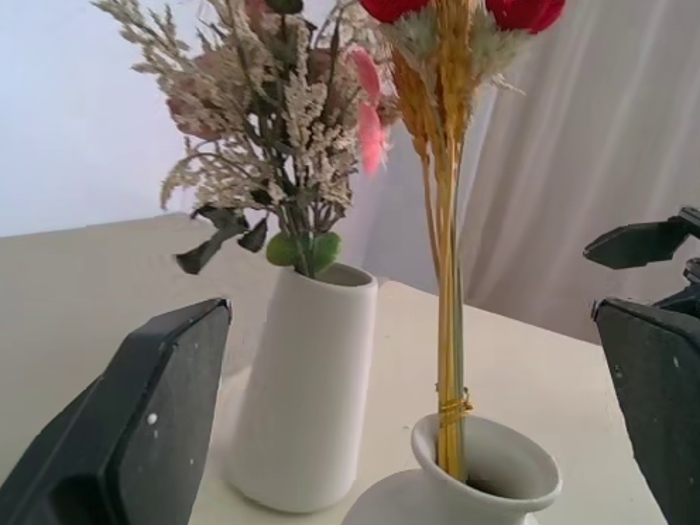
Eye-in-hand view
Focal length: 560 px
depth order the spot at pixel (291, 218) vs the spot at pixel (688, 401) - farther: spot at pixel (291, 218)
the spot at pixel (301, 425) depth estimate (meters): 0.307
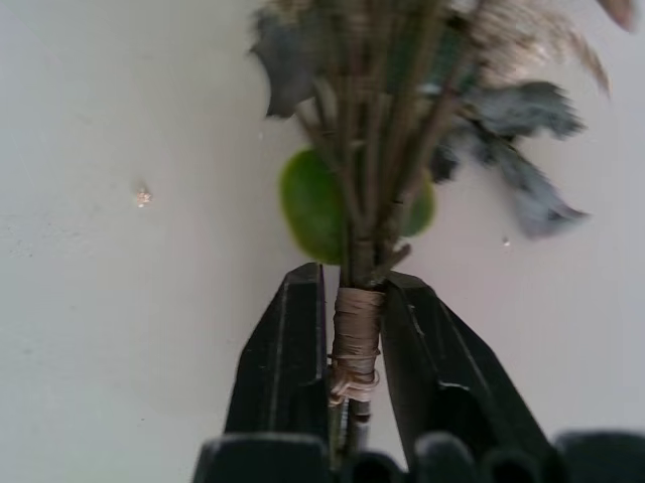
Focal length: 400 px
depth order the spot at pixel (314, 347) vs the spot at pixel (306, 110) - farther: spot at pixel (306, 110)
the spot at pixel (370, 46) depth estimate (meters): 0.091
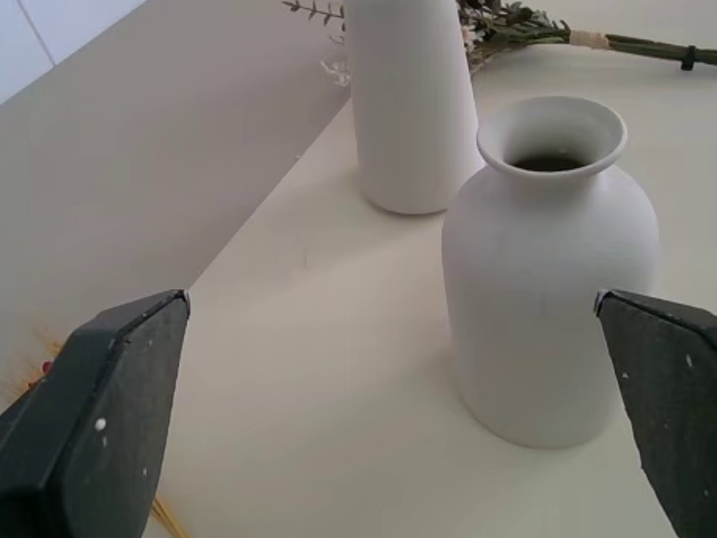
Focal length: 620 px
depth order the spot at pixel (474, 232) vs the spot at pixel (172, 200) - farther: spot at pixel (172, 200)
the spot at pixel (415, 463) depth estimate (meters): 0.275
